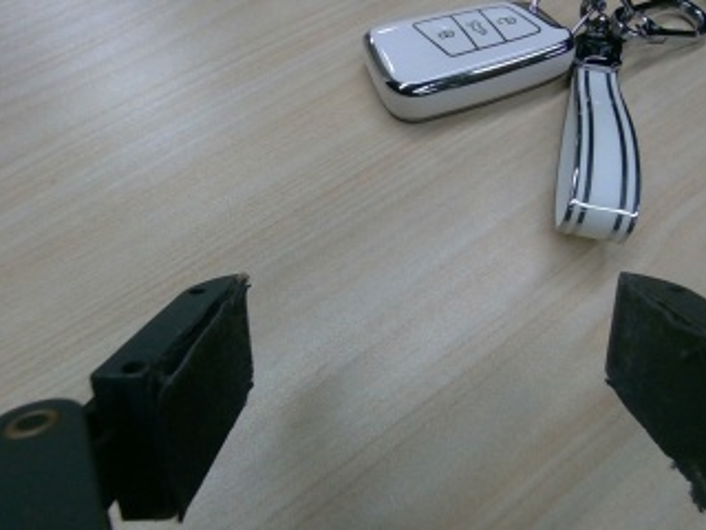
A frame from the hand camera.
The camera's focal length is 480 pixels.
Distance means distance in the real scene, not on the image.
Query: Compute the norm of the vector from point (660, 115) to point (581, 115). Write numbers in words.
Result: Four centimetres.
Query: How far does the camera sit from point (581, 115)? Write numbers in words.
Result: Thirteen centimetres.
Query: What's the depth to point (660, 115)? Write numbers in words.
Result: Fifteen centimetres.
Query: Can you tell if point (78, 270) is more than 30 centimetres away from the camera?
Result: No.
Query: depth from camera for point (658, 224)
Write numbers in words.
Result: Thirteen centimetres.
